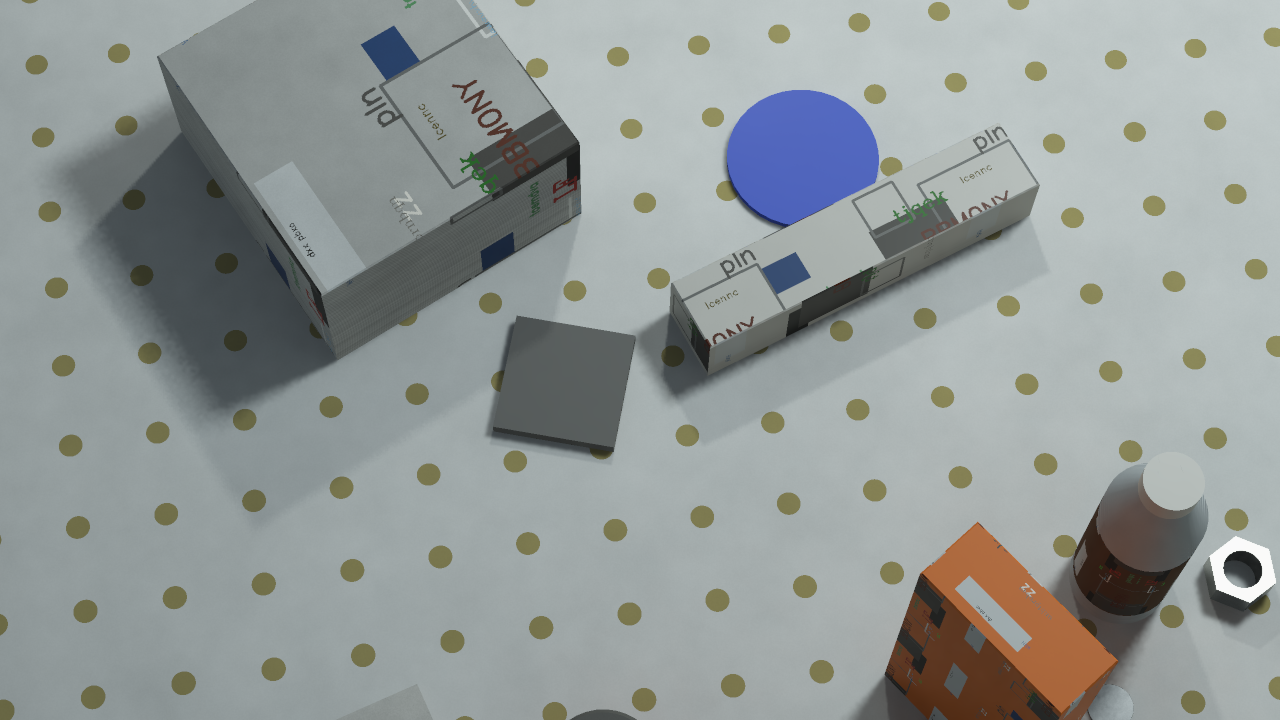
<question>Tell me the distance from the camera to the tile @ (564, 383).</question>
<answer>Approximately 145 centimeters</answer>
<question>The spot at (701, 283) — depth?</question>
<answer>Approximately 144 centimeters</answer>
<question>how far away is the bottle @ (1140, 538) from the camera in this shot</question>
<answer>Approximately 130 centimeters</answer>
<question>Please tell me the depth of the nut @ (1248, 557) as seen from the camera.</question>
<answer>Approximately 141 centimeters</answer>
<question>The nut @ (1248, 557) is how far from the tile @ (564, 383)?</question>
<answer>Approximately 38 centimeters</answer>
